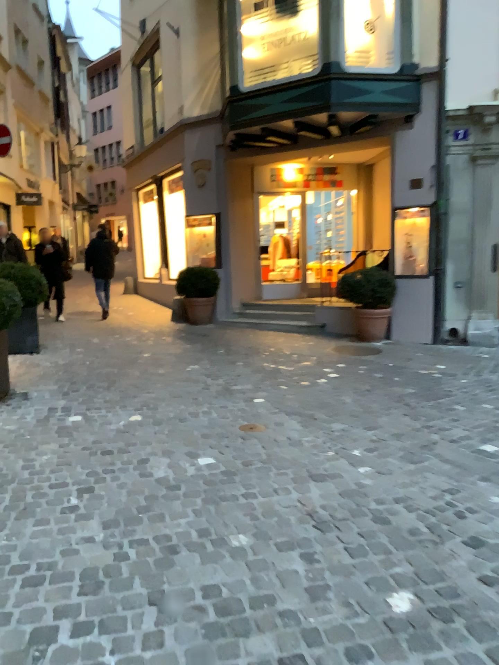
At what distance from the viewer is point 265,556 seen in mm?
2352

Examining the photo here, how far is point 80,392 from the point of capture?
197 inches

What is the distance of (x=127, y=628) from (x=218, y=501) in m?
1.00

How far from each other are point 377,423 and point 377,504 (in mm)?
1371

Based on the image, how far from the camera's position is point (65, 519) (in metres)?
2.66

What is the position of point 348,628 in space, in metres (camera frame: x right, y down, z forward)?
(0.34, 1.04, 1.89)

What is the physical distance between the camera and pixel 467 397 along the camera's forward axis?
15.7 feet

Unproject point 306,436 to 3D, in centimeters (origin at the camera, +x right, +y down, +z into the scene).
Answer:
(41, 78, 388)

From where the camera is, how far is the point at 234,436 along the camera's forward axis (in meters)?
3.88

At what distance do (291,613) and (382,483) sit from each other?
4.14 ft

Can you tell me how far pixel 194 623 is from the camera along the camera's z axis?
1.93 metres

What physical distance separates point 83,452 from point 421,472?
2.09 m

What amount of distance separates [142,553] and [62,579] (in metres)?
0.34

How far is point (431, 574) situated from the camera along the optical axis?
222cm

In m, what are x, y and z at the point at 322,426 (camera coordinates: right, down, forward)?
(0.55, 0.75, 4.11)

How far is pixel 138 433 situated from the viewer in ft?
12.8

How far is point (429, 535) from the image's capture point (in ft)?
8.27
